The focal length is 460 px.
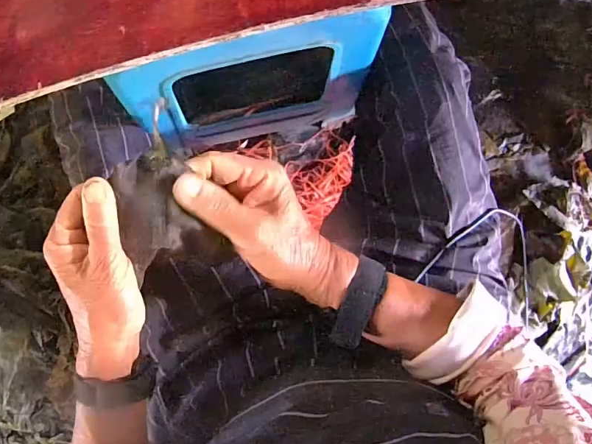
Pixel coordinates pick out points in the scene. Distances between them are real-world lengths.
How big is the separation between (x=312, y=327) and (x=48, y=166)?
23.24 inches

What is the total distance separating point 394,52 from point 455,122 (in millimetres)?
139

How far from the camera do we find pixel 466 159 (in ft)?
1.563

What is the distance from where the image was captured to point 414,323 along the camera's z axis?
32.6 centimetres

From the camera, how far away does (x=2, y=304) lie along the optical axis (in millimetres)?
653

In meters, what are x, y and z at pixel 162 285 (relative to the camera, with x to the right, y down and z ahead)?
(-0.136, 0.067, 0.452)

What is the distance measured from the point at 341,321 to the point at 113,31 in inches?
11.12

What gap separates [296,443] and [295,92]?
2.091 ft

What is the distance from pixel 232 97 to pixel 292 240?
54.2 centimetres

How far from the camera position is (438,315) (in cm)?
32.9

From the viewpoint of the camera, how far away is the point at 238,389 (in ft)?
1.211

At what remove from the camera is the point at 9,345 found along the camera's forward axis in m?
0.656

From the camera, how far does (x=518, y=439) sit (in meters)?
0.224

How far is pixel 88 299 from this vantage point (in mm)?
272

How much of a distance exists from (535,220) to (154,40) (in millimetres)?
755

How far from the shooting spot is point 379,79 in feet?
1.829

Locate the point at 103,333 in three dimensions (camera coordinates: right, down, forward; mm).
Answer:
(-126, 78, 281)

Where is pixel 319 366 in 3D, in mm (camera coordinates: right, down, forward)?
(23, 112, 343)
